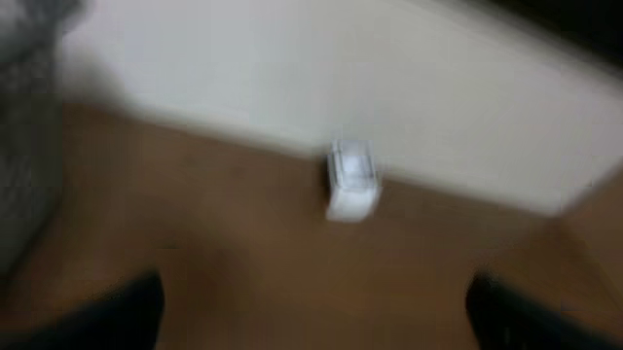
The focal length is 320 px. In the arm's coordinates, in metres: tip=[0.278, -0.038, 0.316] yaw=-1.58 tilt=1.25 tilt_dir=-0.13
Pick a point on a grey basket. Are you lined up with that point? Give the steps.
Grey basket: pixel (31, 147)
Where the gripper would land if lowered straight down: below the picture
Offset right in the picture ≈ -0.215 m
Offset up in the picture ≈ 0.184 m
Picture right, in the arm's axes = (cos(yaw), sin(yaw)) = (cos(-1.58), sin(-1.58)) = (-0.009, -1.000)
Picture up, in the arm's axes = (-sin(yaw), cos(yaw)) = (1.000, -0.009)
Move = offset right × picture right + offset up × picture up = -0.215 × (-0.009, -1.000) + 0.184 × (1.000, -0.009) = (0.186, 0.213) m
Goal = tip + move = (0.278, -0.038) + (0.186, 0.213) = (0.464, 0.175) m
Distance to move = √(0.186² + 0.213²) = 0.283 m
Lined up (within 0.02 m)? 0.283 ≥ 0.02, so no
